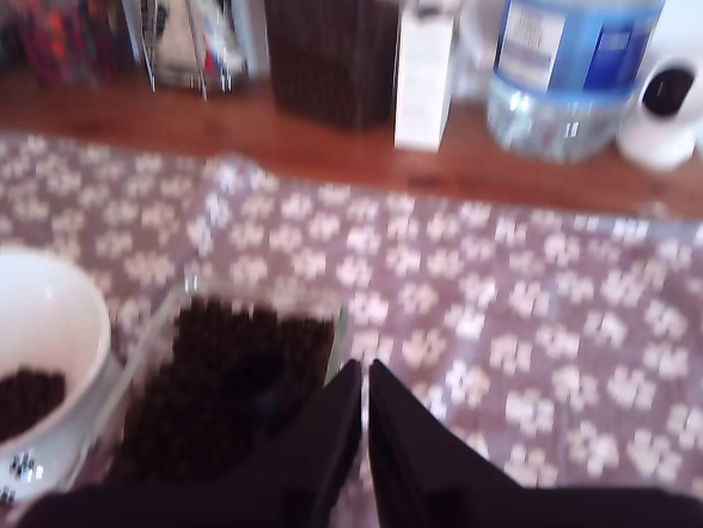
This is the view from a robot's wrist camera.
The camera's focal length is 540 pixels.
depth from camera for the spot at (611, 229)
It's about 50.6 cm away.
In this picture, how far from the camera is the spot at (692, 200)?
Its depth is about 55.6 cm.
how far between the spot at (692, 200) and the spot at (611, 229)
Looks like 12.3 cm.
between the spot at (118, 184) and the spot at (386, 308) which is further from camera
The spot at (118, 184).
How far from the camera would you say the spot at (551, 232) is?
The depth is 50.5 cm.
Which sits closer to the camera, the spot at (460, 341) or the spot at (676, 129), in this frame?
the spot at (460, 341)
